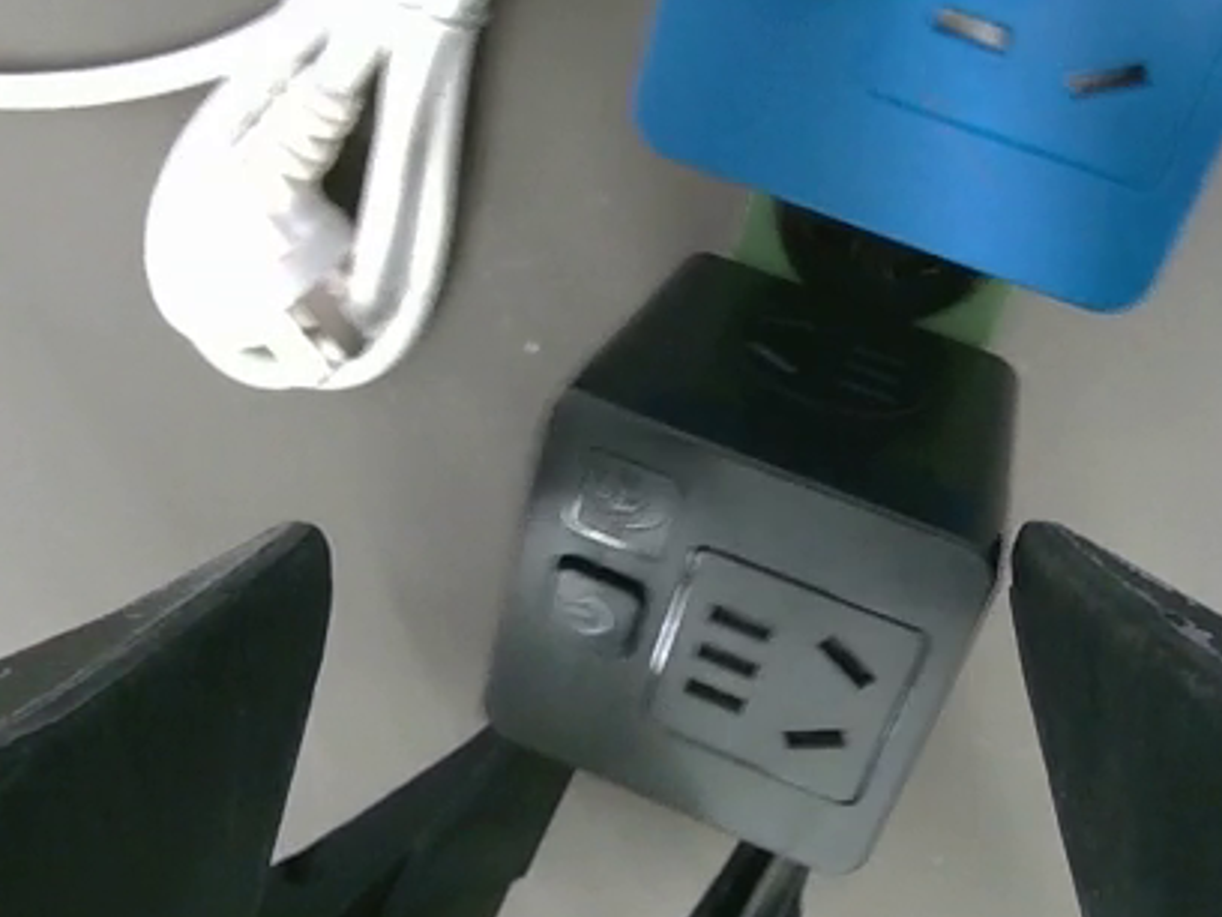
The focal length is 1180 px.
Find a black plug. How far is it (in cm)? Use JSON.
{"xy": [753, 582], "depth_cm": 14.7}
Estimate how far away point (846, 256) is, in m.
0.187
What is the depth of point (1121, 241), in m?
0.120
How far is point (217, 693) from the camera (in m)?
0.112
